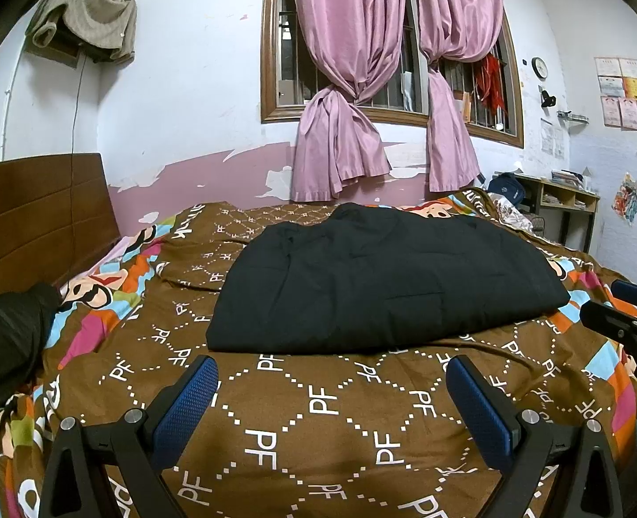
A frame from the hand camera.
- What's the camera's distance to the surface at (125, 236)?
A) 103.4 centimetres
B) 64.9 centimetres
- A
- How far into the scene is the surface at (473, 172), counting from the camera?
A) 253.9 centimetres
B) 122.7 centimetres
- B
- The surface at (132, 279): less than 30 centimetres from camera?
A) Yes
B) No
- B
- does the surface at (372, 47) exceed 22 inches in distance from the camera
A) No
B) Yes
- B
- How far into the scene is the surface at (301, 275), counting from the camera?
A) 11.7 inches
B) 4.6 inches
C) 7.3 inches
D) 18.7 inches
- A
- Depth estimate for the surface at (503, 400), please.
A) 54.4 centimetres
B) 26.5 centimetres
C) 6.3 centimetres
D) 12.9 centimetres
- C
